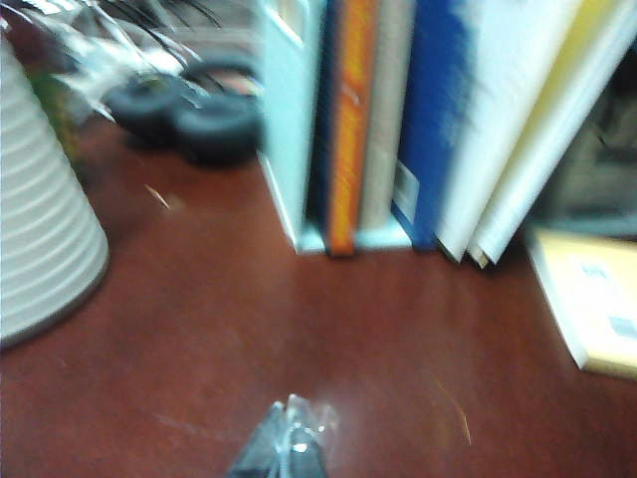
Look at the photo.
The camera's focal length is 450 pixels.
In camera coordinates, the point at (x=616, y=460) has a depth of 230 millimetres.
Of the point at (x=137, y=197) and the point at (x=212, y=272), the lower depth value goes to the point at (x=212, y=272).
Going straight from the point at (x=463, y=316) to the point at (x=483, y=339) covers 22 millimetres.
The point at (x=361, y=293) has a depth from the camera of 324 millimetres.
